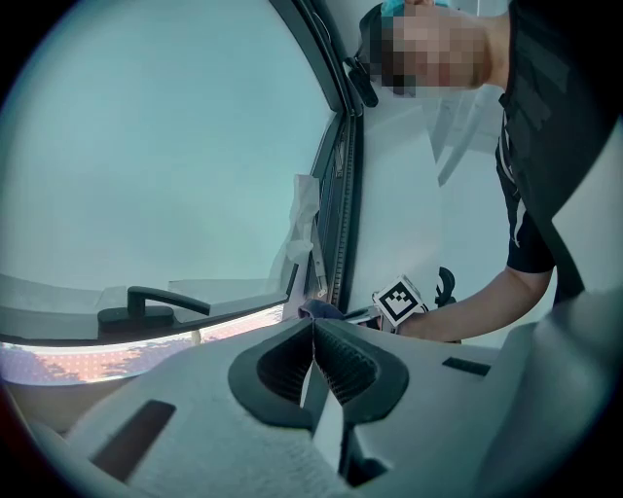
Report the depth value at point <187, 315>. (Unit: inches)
Somewhere near 7.9 inches.
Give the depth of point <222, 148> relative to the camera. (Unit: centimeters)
Roughly 21.6 centimeters from the viewpoint.
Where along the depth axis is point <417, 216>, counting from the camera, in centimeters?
It's roughly 38.8 centimeters from the lens.
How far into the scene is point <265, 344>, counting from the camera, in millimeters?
Estimated at 68 millimeters.
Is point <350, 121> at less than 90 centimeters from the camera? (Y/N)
Y
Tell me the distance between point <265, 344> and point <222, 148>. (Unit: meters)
I'd say 0.310 meters.
